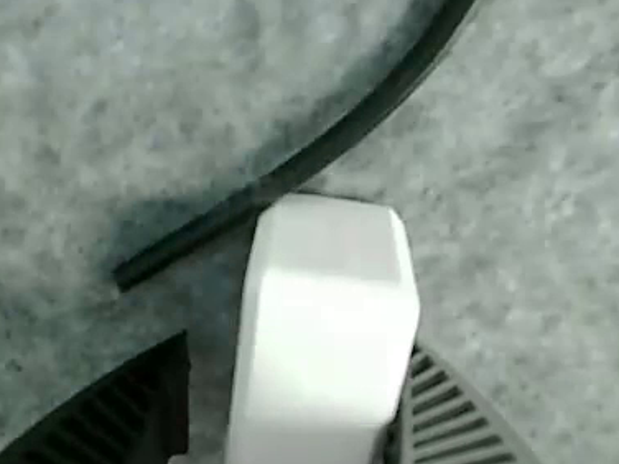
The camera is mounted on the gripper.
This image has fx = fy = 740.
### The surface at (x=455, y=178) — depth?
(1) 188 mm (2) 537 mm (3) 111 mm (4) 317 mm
(3) 111 mm

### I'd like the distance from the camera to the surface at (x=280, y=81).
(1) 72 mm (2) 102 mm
(2) 102 mm

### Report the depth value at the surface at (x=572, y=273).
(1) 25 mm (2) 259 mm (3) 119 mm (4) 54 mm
(3) 119 mm

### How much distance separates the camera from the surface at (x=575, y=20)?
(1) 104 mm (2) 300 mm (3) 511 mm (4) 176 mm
(1) 104 mm

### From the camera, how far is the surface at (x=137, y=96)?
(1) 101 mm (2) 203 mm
(1) 101 mm

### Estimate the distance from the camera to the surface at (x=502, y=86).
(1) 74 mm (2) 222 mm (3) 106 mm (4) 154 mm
(3) 106 mm

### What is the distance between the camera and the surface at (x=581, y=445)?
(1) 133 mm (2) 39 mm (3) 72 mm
(1) 133 mm

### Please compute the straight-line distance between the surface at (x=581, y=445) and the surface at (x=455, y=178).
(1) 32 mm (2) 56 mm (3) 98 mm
(2) 56 mm

